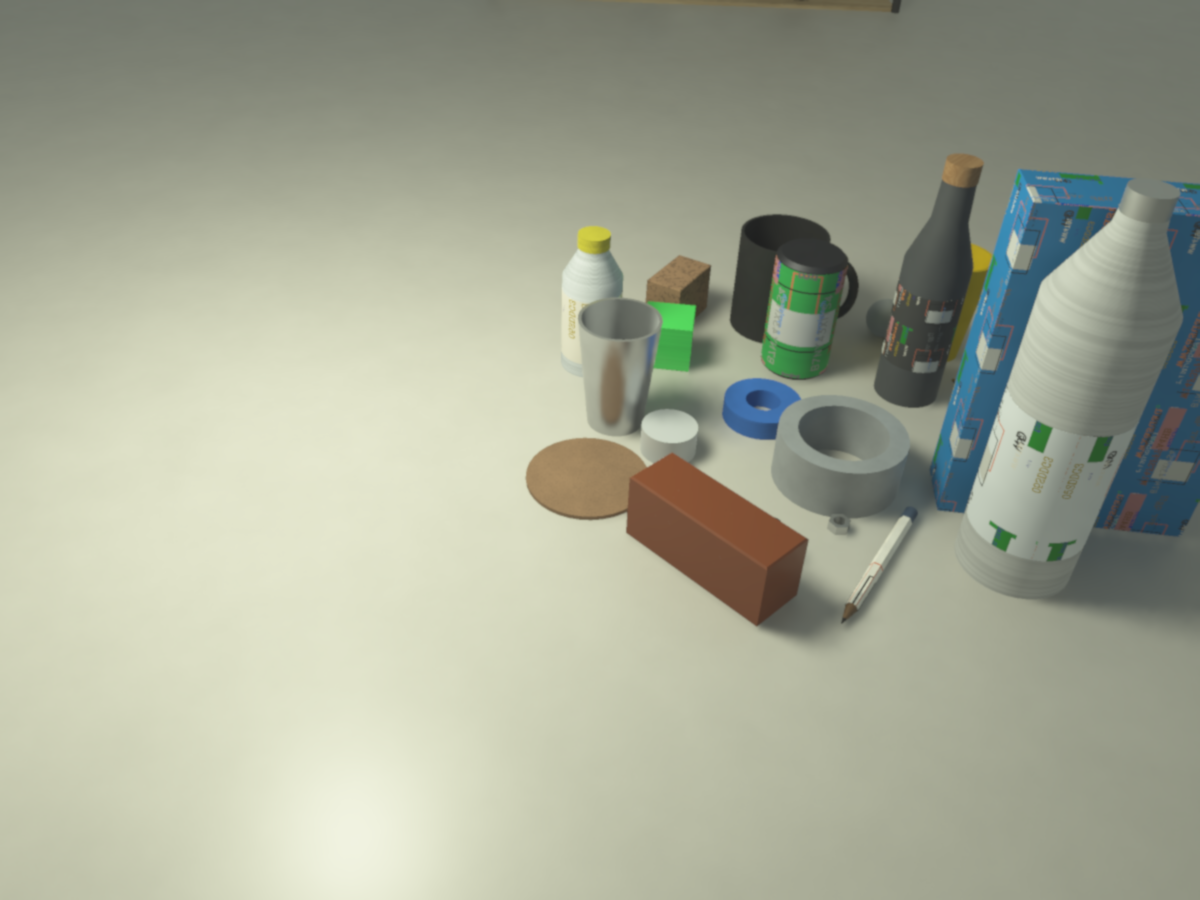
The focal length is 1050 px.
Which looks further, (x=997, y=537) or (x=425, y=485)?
(x=425, y=485)

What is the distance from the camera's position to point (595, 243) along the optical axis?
931 mm

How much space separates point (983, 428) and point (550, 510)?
347mm

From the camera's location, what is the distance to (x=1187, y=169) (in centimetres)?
146.6

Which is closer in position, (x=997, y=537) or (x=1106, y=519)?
(x=997, y=537)

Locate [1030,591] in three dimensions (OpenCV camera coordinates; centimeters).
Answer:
(32.4, 10.6, 78.6)

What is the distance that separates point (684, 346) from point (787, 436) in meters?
0.18

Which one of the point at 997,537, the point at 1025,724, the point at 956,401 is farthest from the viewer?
the point at 956,401

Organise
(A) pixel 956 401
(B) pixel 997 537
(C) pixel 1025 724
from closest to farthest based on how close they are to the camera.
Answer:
(C) pixel 1025 724
(B) pixel 997 537
(A) pixel 956 401

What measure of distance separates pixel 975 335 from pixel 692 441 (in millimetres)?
243

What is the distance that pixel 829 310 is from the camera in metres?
0.97

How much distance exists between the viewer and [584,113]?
61.18 inches

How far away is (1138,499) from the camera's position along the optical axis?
83.5cm

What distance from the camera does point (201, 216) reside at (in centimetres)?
124.5

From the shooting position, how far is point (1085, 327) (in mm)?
656

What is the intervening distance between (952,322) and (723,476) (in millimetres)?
253

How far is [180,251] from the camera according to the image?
1175mm

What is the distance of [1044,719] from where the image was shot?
27.67 inches

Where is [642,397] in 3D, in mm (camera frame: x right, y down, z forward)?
(37, -46, 915)

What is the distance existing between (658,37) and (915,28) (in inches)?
19.70

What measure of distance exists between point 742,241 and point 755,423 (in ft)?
0.69

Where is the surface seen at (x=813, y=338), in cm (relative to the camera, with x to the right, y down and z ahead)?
(20.0, -10.5, 98.1)
